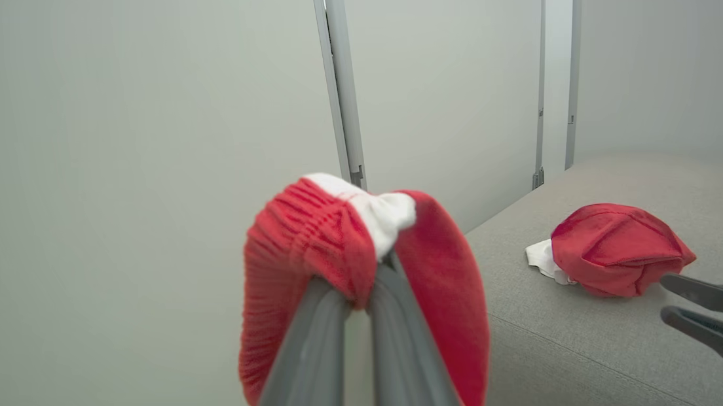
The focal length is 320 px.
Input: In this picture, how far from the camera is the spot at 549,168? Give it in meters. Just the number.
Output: 1.426
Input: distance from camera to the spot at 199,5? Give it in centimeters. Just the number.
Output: 49.3
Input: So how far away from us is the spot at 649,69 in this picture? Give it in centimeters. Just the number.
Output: 100.7
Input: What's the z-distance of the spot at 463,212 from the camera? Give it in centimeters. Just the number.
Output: 115.2
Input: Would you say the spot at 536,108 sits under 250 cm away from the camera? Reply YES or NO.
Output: YES
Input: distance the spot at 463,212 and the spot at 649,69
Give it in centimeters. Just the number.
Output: 76.5
